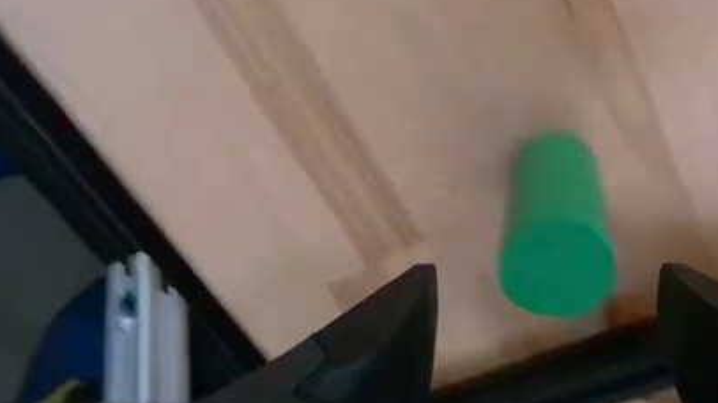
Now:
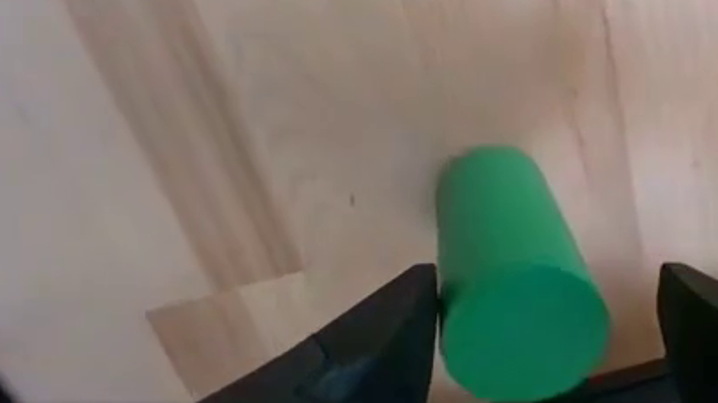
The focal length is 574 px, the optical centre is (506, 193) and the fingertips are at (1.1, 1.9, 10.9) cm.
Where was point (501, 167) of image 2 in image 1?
[545, 150]
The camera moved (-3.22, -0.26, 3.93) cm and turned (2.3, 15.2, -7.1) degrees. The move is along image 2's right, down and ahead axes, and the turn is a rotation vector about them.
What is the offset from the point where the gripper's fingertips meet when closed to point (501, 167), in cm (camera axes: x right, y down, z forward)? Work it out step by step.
In image 1: (545, 150)
Lens distortion: small
Without the rotation = (545, 150) rotated by (-2.3, -15.2, 7.1) degrees = (395, 168)
Disparity in x = 395 - 501 = -106 px
Pixels from centre = 395 - 506 = -111 px
Depth = (focal length · move right - pixels from centre · move ahead) / disparity = (574 · (-3.22) - (-111) · 3.93) / (-106) = (-1848.28 - (-436.23)) / (-106) = -1412.05 / (-106) = 13.3 cm
Right of the camera = (x - centre x) · depth / focal length = (501 - 506) · 13.3 / 574 = -0.1 cm
Down from the camera = (y - centre y) · depth / focal length = (167 - 193) · 13.3 / 574 = -0.6 cm
From the fingertips = (right, down, depth) - fingertips = (-0.1, -0.6, 13.3) - (1.1, 1.9, 10.9) = (-1.2, -2.5, 2.4) cm
Would the fingertips close on that exact spot? no
